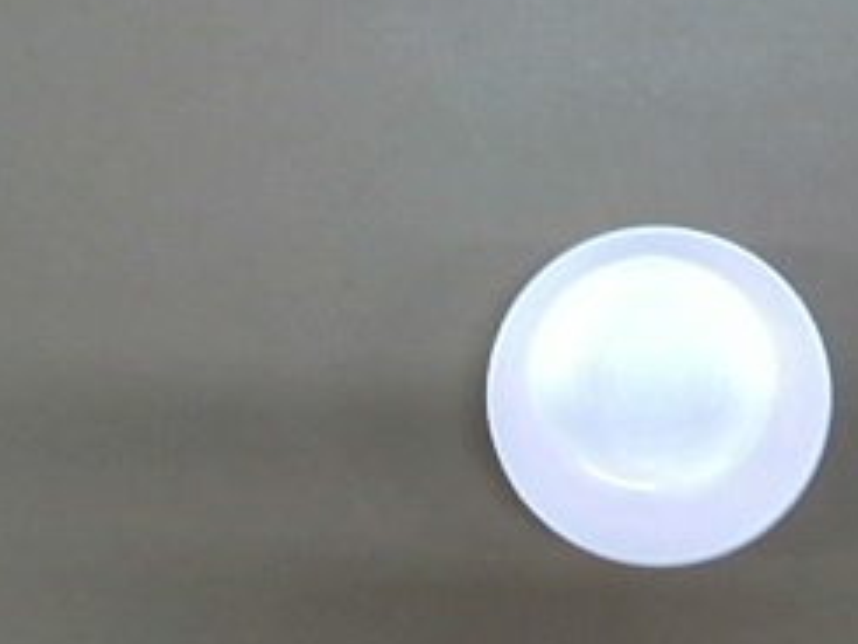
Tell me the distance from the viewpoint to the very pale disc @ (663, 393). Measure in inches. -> about 20.2 in
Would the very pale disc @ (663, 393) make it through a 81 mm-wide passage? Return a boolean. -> false
